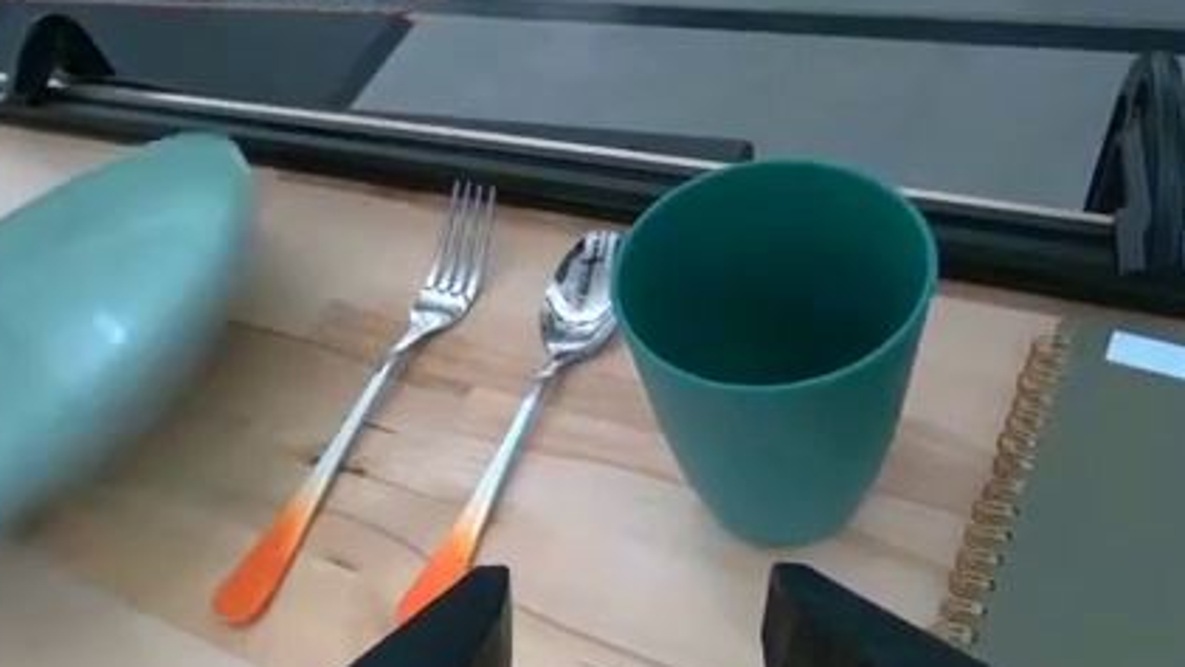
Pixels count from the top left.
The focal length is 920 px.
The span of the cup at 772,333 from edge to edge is 7.5 cm.
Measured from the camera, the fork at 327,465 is 35.5 cm away.
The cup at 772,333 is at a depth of 27.9 cm.
